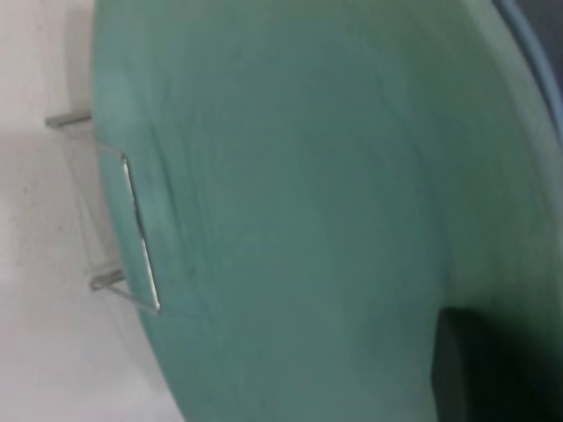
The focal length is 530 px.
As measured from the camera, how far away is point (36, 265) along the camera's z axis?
11.12 inches

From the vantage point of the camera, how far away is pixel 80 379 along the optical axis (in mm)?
301

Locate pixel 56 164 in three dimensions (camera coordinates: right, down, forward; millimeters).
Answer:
(-115, -26, 283)

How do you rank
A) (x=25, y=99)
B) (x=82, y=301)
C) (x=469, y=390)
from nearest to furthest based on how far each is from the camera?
(x=469, y=390) < (x=25, y=99) < (x=82, y=301)

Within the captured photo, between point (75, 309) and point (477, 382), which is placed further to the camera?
point (75, 309)

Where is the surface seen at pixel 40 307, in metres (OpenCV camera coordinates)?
(-0.125, 0.049, 0.286)

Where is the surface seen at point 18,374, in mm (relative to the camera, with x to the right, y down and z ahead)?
(-136, 84, 283)

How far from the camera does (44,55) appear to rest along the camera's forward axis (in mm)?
274

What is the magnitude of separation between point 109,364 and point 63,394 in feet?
0.09

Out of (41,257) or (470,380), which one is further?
(41,257)

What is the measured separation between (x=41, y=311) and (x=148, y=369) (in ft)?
0.24

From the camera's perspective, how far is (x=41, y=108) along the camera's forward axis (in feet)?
0.91

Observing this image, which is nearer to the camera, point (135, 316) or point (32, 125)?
point (32, 125)

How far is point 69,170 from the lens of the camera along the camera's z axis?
0.938 feet

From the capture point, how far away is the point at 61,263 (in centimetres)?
28.9

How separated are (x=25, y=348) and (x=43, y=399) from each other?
0.03 metres

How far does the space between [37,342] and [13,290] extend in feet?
0.10

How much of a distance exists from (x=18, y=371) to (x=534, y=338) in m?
0.26

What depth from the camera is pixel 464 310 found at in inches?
4.80

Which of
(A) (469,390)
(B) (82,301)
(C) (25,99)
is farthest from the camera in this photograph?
(B) (82,301)

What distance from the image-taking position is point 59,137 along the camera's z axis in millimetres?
282

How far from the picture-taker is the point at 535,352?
113 mm

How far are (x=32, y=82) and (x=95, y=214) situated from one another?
0.07 metres
